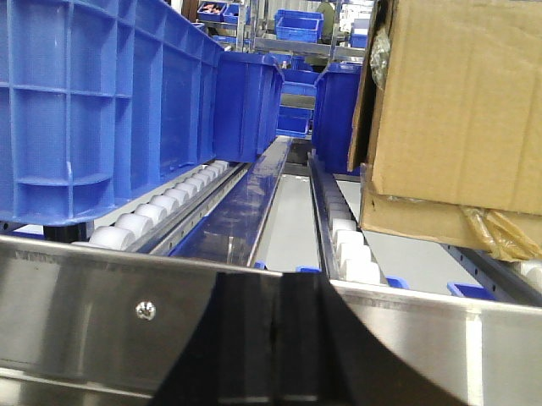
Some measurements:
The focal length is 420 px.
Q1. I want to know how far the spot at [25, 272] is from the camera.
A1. Approx. 19.6 cm.

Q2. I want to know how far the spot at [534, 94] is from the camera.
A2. Approx. 32.0 cm.

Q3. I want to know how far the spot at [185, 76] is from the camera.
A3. Approx. 46.8 cm.

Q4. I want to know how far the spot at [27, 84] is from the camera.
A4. Approx. 24.1 cm.

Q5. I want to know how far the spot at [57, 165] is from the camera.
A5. Approx. 25.6 cm.

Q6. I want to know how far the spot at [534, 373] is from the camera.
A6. Approx. 21.1 cm.

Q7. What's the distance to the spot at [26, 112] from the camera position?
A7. Approx. 24.5 cm.

